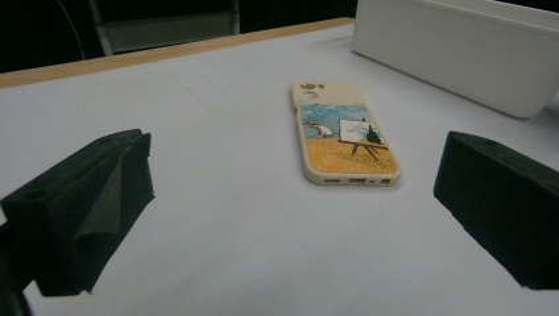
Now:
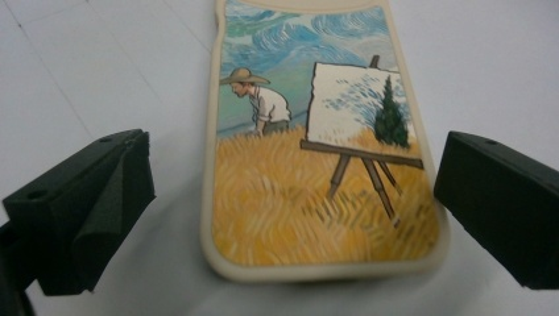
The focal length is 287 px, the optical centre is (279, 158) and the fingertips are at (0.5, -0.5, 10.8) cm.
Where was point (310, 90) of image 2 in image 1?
[339, 126]
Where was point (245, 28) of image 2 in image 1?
[308, 108]
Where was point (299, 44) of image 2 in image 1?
[331, 113]
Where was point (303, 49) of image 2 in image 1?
[334, 115]
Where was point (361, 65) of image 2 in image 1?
[358, 120]
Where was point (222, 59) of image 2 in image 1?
[301, 117]
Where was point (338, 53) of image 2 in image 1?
[348, 116]
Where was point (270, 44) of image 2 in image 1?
[320, 113]
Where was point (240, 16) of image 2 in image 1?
[305, 105]
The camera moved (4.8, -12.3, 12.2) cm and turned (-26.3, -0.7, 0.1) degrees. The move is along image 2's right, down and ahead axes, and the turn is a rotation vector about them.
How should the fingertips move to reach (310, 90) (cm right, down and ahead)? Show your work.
Match in image 1: (339, 126)
Lens distortion: small
Without the rotation = (339, 126) rotated by (26.3, 0.7, -0.1) degrees = (354, -26)
Disparity in y = -26 - 90 = -116 px
Pixels from centre = -26 - 158 = -184 px
Depth = (focal length * move down - pixels from centre * move ahead) / disparity = (287 * (-12.3) - (-184) * 12.2) / (-116) = (-3530.1 - (-2244.8)) / (-116) = -1285.3 / (-116) = 11.1 cm
Right of the camera = (x - centre x) * depth / focal length = (310 - 279) * 11.1 / 287 = 1.2 cm
Down from the camera = (y - centre y) * depth / focal length = (90 - 158) * 11.1 / 287 = -2.6 cm
From the fingertips = (right, down, depth) - fingertips = (1.2, -2.6, 11.1) - (0.5, -0.5, 10.8) = (0.7, -2.1, 0.3) cm
Between the fingers? no
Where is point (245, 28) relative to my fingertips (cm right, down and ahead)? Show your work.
Match in image 1: (308, 108)
Lens distortion: small
Without the rotation = (308, 108) rotated by (26.3, 0.7, -0.1) degrees = (318, -52)
Disparity in y = -52 - 28 = -80 px
Pixels from centre = -52 - 158 = -210 px
Depth = (focal length * move down - pixels from centre * move ahead) / disparity = (287 * (-12.3) - (-210) * 12.2) / (-80) = (-3530.1 - (-2562)) / (-80) = -968.1 / (-80) = 12.1 cm
Right of the camera = (x - centre x) * depth / focal length = (245 - 279) * 12.1 / 287 = -1.4 cm
Down from the camera = (y - centre y) * depth / focal length = (28 - 158) * 12.1 / 287 = -5.5 cm
From the fingertips = (right, down, depth) - fingertips = (-1.4, -5.5, 12.1) - (0.5, -0.5, 10.8) = (-1.9, -5.0, 1.3) cm
Between the fingers? no
